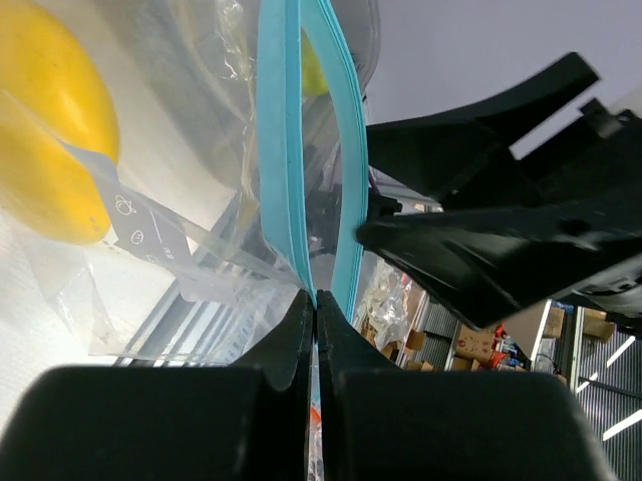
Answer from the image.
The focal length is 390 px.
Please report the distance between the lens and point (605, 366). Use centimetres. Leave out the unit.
352.6
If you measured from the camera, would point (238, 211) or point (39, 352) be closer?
point (39, 352)
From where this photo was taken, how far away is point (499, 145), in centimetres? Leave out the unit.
20.7
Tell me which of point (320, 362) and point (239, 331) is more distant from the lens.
point (239, 331)
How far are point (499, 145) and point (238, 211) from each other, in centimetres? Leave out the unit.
30.5
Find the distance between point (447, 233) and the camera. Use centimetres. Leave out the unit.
15.5
